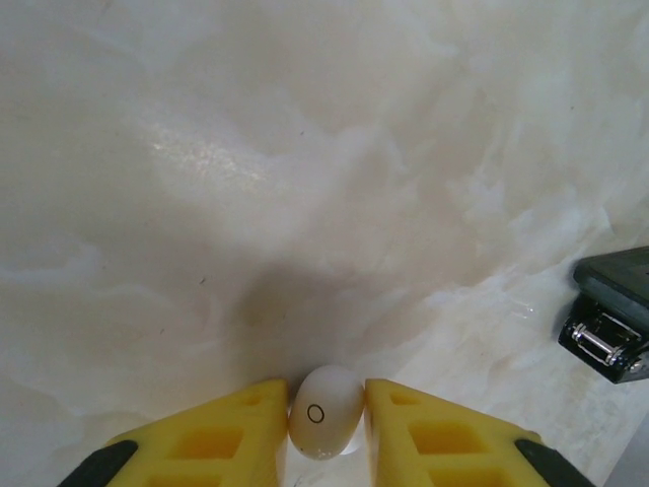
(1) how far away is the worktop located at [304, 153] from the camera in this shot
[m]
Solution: That's 0.073 meters.
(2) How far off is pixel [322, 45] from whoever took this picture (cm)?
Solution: Maybe 6.7 centimeters.
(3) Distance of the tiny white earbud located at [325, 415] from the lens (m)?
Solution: It's 0.085 meters away.
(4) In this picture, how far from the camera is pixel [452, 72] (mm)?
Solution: Pixel [452, 72] sits about 84 millimeters away.
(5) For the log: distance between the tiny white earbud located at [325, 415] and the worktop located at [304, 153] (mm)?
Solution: About 54 millimeters, straight-line.
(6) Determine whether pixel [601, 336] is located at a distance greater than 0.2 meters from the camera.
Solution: No.
